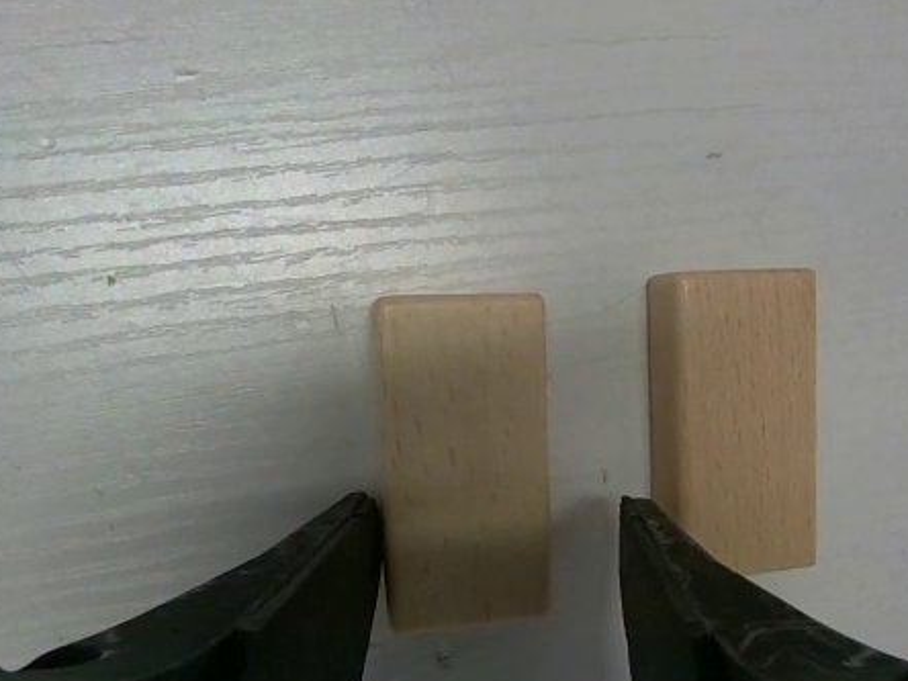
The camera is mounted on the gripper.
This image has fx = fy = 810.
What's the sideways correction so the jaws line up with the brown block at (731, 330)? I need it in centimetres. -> Right 4.3 centimetres.
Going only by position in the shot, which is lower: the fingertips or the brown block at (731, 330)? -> The fingertips.
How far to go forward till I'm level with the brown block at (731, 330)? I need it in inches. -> Roughly 1.1 inches.
